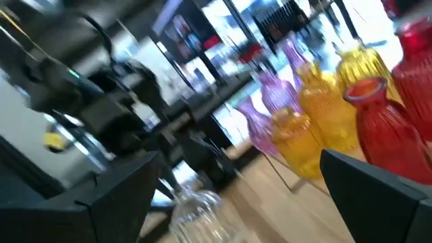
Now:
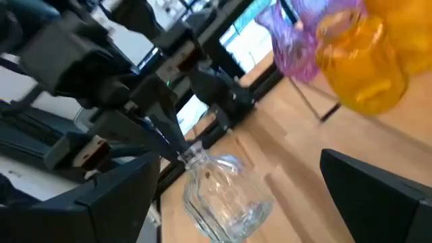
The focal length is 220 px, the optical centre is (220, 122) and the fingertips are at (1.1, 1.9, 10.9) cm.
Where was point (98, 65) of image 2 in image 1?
[125, 122]
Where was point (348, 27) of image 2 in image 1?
[288, 119]
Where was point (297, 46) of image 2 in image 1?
[265, 128]
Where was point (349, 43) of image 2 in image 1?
[289, 129]
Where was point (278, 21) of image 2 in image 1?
[252, 110]
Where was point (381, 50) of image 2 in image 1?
[312, 135]
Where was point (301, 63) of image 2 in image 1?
[267, 141]
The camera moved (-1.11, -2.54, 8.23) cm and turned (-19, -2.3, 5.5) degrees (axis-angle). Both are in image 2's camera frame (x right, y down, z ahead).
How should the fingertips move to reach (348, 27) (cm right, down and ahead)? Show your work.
Same point in image 1: (288, 119)
Lens distortion: small
Without the rotation = (288, 119) rotated by (19, 2.3, -5.5) degrees = (299, 35)
Disparity in x = 299 - 348 = -49 px
Pixels from centre = 299 - 220 = 79 px
Depth = (focal length × move right - pixels from centre × move ahead) / disparity = (220 × (-1.11) - 79 × 8.23) / (-49) = (-244.2 - 650.17) / (-49) = -894.37 / (-49) = 18.3 cm
Right of the camera ≈ 10.9 cm
Down from the camera ≈ -8.0 cm
From the fingertips = (right, down, depth) - fingertips = (10.9, -8.0, 18.3) - (1.1, 1.9, 10.9) = (9.8, -9.9, 7.4) cm
Between the fingers? no
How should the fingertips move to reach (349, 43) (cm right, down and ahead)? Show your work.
Same point in image 1: (289, 129)
Lens distortion: small
Without the rotation = (289, 129) rotated by (19, 2.3, -5.5) degrees = (299, 46)
Disparity in x = 299 - 349 = -50 px
Pixels from centre = 299 - 220 = 79 px
Depth = (focal length × move right - pixels from centre × move ahead) / disparity = (220 × (-1.11) - 79 × 8.23) / (-50) = (-244.2 - 650.17) / (-50) = -894.37 / (-50) = 17.9 cm
Right of the camera ≈ 10.7 cm
Down from the camera ≈ -6.5 cm
From the fingertips = (right, down, depth) - fingertips = (10.7, -6.5, 17.9) - (1.1, 1.9, 10.9) = (9.6, -8.4, 7.0) cm
Between the fingers? no
